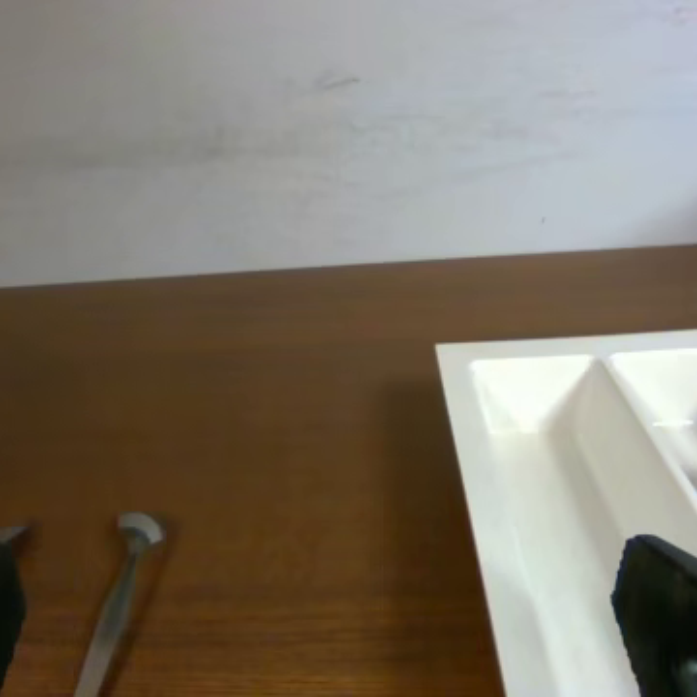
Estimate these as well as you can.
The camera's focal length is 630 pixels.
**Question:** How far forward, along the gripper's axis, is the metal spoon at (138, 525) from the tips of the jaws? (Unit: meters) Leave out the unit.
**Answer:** 0.190

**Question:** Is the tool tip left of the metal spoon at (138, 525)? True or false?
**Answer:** False

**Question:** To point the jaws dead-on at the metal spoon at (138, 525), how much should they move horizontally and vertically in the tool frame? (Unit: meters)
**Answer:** left by 0.100, down by 0.161

